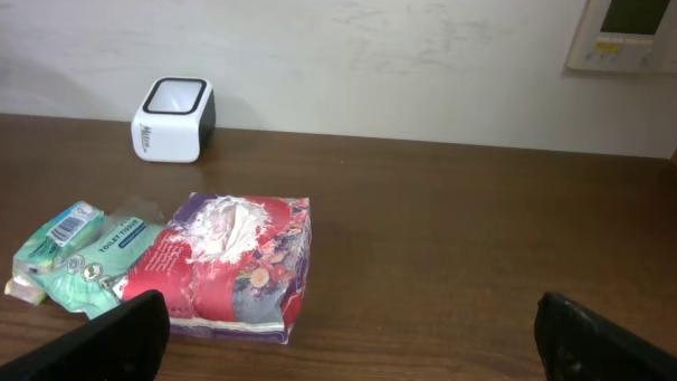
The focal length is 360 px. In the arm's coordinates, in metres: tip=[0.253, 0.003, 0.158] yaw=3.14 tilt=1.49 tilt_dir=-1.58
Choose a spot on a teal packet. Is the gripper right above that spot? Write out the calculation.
Teal packet: pixel (67, 234)
Where the gripper would land: below the picture
Offset right in the picture ≈ -0.224 m
Offset up in the picture ≈ 0.170 m
Picture right, in the arm's axes = (cos(yaw), sin(yaw)) = (cos(3.14), sin(3.14)) = (-1.000, 0.002)
Picture up, in the arm's axes = (-sin(yaw), cos(yaw)) = (-0.002, -1.000)
Move = offset right × picture right + offset up × picture up = -0.224 × (-1.000, 0.002) + 0.170 × (-0.002, -1.000) = (0.224, -0.170) m
Goal = tip + move = (0.253, 0.003) + (0.224, -0.170) = (0.477, -0.167) m
Distance to move = √(0.224² + (-0.170)²) = 0.281 m
Lined up (within 0.02 m)? 0.281 ≥ 0.02, so no
